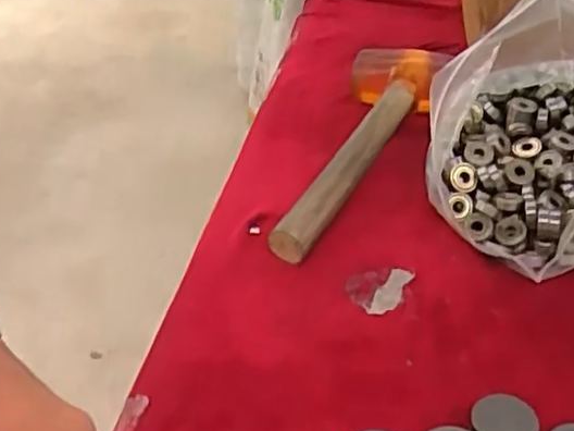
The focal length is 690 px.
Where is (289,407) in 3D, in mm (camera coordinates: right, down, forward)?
(2, 105, 386)

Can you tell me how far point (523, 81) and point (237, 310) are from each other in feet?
0.991

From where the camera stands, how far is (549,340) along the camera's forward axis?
0.415 m

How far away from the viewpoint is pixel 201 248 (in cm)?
50.7

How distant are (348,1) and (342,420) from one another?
66.6 cm

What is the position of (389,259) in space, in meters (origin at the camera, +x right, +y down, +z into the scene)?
(0.073, 0.030, 0.486)

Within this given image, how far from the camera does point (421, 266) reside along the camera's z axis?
1.559 ft

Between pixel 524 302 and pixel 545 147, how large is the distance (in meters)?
0.140

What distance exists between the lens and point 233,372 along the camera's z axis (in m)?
0.403

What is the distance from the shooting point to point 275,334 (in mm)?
426

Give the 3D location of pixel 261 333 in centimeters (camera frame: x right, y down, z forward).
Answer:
(-1.5, 7.2, 42.7)

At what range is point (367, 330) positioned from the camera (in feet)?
1.421

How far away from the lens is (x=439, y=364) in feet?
1.336

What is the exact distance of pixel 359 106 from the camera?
668 millimetres

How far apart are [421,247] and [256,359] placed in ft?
0.488

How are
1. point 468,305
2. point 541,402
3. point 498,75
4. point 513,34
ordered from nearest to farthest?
1. point 541,402
2. point 468,305
3. point 513,34
4. point 498,75

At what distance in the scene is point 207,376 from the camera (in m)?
0.401

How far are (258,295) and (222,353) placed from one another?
57 millimetres

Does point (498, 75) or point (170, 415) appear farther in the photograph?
point (498, 75)

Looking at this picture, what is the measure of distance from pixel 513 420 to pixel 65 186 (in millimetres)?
1971

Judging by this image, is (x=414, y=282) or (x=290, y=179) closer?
(x=414, y=282)

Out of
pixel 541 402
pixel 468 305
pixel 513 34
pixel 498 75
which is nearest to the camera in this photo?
pixel 541 402

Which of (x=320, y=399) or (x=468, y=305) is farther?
(x=468, y=305)
